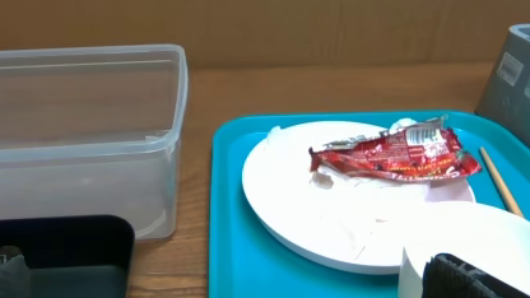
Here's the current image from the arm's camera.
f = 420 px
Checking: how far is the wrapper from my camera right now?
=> The camera is 34.5 cm from the wrapper.
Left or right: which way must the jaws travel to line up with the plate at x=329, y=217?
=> Right, as far as I can tell.
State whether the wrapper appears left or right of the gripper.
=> The answer is right.
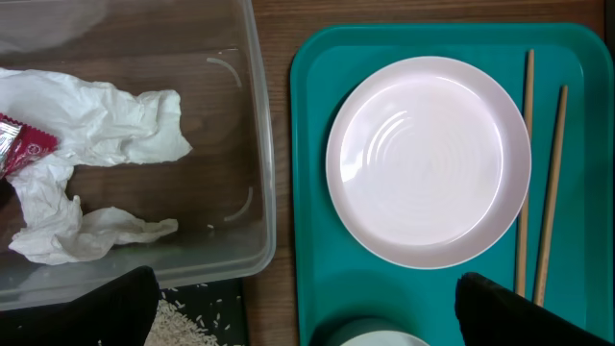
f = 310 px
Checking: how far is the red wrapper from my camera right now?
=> The camera is 22.3 cm from the red wrapper.
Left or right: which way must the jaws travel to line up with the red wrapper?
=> Left, as far as I can tell.
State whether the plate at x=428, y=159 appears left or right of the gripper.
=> The answer is right.
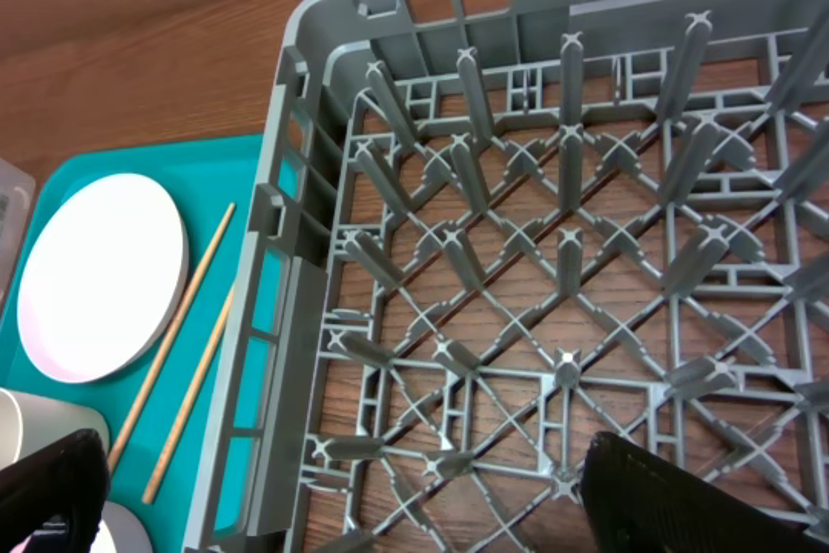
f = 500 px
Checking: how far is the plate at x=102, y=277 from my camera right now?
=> The camera is 45.1 cm from the plate.
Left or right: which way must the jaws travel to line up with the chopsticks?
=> Left, as far as I can tell.
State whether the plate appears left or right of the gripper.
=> The answer is left.
